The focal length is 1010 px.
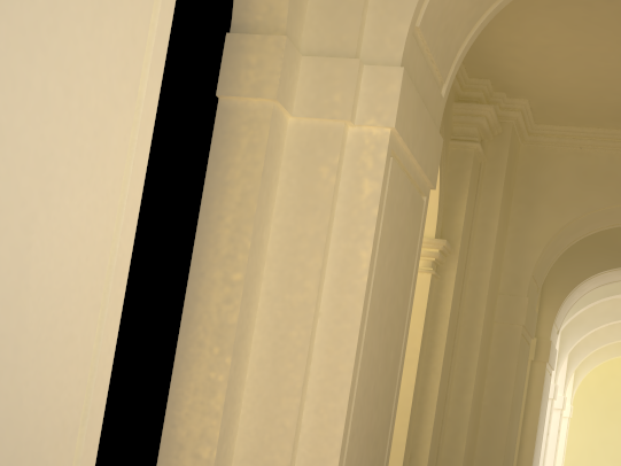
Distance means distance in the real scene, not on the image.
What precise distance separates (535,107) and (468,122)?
52.9 inches

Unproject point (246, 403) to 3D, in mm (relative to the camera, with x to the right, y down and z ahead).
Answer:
(-433, 1142, 6706)

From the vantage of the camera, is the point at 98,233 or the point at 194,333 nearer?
the point at 98,233

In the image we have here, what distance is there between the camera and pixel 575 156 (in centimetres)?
1518

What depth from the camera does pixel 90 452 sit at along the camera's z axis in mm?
3606

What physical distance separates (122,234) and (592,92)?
1110 centimetres

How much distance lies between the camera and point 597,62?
12750 mm

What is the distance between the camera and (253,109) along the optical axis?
271 inches

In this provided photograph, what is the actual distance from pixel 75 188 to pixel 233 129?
350 centimetres

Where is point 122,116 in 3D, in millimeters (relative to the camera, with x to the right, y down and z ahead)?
(-655, -397, 3683)

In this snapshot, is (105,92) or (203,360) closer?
(105,92)

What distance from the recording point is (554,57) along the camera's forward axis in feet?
42.2

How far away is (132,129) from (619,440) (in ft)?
126

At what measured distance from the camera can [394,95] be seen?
6.98 metres

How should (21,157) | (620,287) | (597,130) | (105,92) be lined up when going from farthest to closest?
(620,287) → (597,130) → (105,92) → (21,157)

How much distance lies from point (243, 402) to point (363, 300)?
106cm

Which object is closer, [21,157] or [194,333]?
[21,157]

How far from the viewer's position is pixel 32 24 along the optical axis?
3175 millimetres

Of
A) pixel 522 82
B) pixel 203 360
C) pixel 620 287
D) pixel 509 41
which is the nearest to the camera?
pixel 203 360

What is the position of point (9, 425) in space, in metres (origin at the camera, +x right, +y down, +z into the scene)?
(-0.94, 0.60, 3.16)

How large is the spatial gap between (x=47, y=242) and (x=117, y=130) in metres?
0.55

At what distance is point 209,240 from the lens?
6.74 metres

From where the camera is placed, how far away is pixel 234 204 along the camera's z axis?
6.75 m
